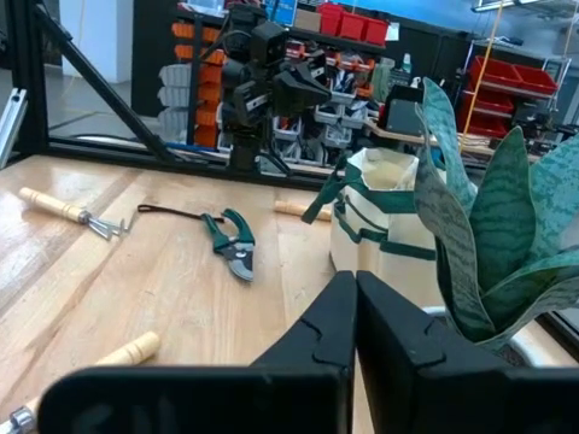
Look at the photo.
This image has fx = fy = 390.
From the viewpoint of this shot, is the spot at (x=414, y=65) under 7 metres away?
yes
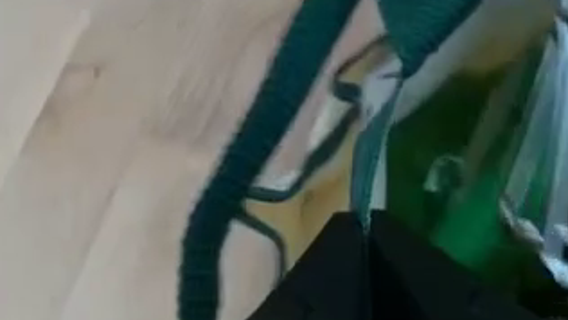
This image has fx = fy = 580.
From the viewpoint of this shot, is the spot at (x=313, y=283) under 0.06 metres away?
no
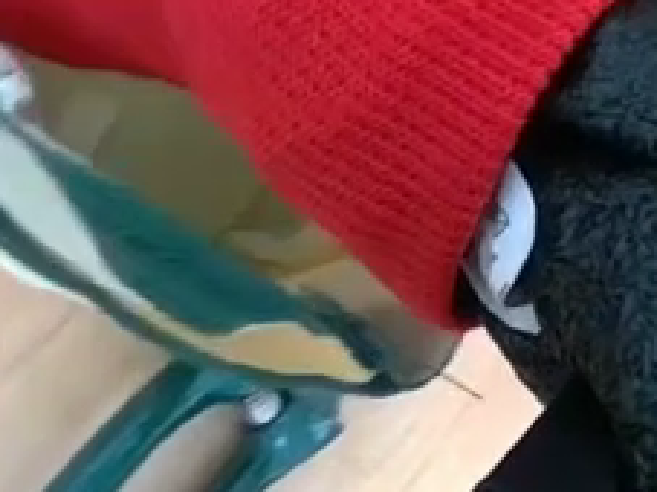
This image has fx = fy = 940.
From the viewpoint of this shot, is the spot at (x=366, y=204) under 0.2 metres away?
yes
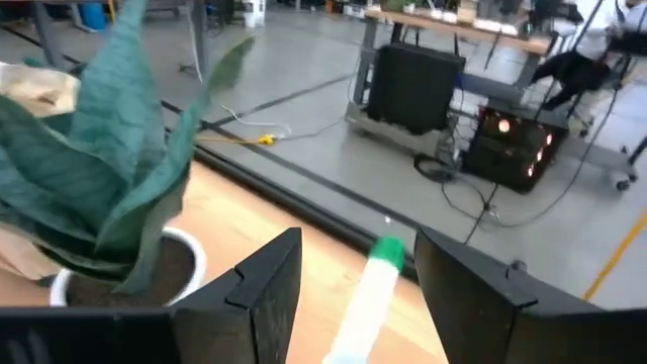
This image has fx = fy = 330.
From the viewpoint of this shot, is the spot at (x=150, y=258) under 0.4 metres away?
yes
